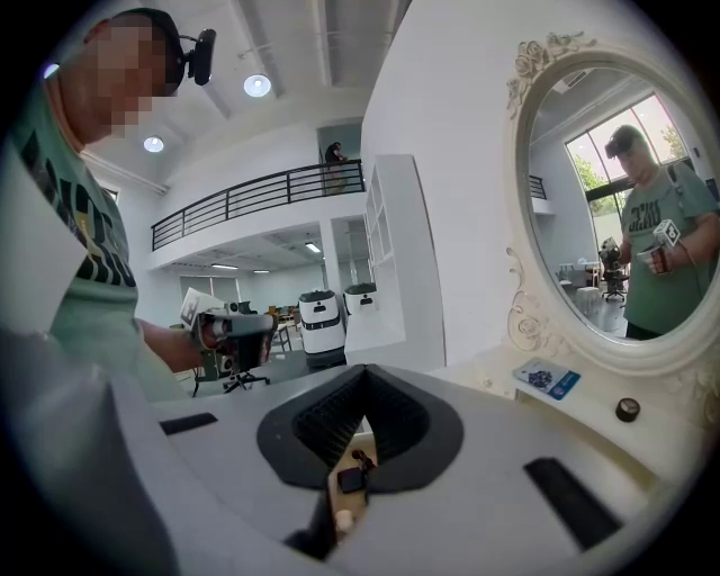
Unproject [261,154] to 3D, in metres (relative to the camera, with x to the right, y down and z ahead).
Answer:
(-2.477, -3.178, 3.203)

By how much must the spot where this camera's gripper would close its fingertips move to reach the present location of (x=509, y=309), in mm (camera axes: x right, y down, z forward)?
(469, 28, 332)

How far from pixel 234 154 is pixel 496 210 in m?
5.605

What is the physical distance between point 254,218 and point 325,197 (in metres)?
1.582

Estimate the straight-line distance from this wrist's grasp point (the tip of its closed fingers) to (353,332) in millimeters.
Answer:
1225

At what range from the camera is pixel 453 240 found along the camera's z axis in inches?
28.79

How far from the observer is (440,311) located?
96.6 cm

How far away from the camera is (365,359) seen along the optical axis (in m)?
0.944

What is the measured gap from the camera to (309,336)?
2.295 meters

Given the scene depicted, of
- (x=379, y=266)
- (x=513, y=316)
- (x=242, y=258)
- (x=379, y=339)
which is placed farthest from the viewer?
(x=242, y=258)

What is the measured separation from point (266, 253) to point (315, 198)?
8.594 ft

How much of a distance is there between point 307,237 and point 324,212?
1345mm

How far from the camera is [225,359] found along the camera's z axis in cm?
21.9

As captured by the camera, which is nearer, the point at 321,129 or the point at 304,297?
the point at 304,297

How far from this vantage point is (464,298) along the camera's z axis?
0.715 m

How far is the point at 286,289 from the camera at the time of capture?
6.112 m

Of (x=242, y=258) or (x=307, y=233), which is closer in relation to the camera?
(x=307, y=233)

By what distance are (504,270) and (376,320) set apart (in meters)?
1.237

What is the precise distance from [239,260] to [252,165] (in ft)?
9.530

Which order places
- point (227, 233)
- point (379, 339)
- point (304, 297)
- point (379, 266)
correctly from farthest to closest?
point (227, 233)
point (304, 297)
point (379, 266)
point (379, 339)

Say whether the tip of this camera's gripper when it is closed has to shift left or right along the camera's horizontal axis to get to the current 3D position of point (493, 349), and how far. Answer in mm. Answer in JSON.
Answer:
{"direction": "right", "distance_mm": 446}

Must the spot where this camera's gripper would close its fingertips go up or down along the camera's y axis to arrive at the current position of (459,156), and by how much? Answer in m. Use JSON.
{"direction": "up", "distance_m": 0.565}

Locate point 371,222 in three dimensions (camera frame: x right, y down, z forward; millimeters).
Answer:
(85, -584, 1542)

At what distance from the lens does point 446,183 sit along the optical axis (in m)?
0.687

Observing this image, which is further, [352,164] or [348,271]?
[348,271]

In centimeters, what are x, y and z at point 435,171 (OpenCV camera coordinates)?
(37.5, -58.0, 74.1)

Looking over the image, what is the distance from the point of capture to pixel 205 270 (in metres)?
4.757
